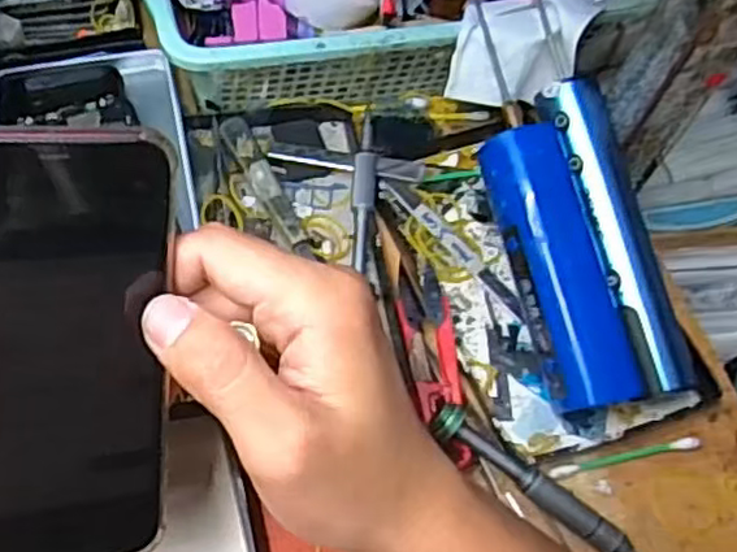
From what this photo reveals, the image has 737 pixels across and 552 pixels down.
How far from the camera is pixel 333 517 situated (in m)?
0.248

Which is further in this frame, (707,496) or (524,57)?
(524,57)

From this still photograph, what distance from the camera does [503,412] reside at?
0.402 metres

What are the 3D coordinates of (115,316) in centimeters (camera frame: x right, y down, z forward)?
(-8.4, 1.3, 25.7)

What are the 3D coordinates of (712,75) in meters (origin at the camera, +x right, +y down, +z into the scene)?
(0.141, -0.085, 0.381)

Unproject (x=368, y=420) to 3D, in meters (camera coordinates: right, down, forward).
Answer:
(-0.002, 0.044, 0.251)

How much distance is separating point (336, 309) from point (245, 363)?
35mm

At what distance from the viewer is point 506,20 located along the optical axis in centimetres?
42.9

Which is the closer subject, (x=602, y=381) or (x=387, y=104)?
(x=602, y=381)

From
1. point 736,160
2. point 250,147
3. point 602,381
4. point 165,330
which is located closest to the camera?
point 165,330

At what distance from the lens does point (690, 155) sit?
63.2 cm

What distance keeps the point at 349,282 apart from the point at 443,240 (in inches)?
7.33

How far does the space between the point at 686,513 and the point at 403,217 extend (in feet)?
0.617

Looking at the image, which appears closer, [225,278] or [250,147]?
[225,278]

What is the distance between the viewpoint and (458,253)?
43.6 centimetres

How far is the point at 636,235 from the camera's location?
405 mm

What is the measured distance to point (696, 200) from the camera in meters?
0.603

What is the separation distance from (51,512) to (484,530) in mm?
144

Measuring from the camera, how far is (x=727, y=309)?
1.838ft

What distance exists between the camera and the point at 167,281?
10.18 inches

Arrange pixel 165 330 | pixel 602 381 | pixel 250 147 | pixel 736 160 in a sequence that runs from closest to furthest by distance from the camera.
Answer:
pixel 165 330, pixel 602 381, pixel 250 147, pixel 736 160

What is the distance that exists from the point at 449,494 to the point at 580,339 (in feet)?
0.444

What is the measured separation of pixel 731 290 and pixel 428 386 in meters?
0.266
